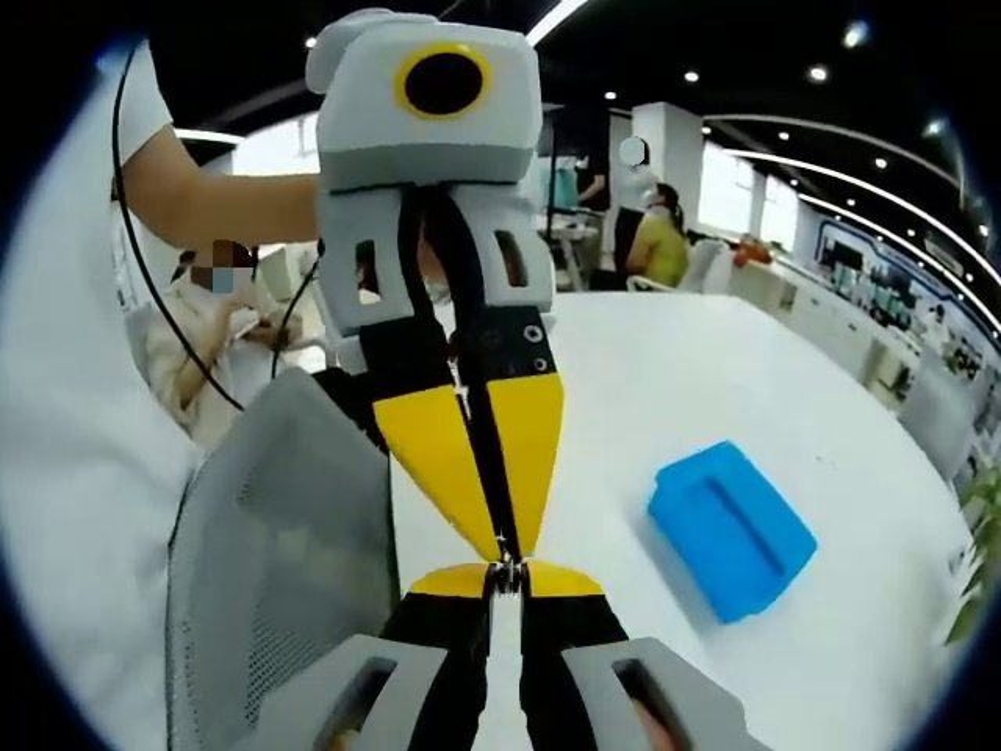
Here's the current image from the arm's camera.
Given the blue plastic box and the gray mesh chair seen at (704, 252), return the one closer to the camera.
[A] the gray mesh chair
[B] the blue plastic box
B
